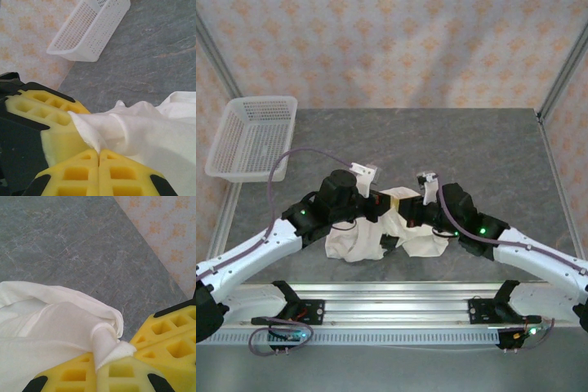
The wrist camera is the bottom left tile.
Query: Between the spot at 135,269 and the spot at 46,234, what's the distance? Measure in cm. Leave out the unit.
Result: 28.3
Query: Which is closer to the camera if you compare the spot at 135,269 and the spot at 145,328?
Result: spot at 145,328
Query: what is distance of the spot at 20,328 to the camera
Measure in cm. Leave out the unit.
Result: 23.8
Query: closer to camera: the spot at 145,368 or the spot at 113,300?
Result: spot at 145,368
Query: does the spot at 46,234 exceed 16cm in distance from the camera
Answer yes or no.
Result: yes
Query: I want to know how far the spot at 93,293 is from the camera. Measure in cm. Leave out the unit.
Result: 39.1
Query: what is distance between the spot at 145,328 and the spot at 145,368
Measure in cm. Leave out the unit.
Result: 4.1
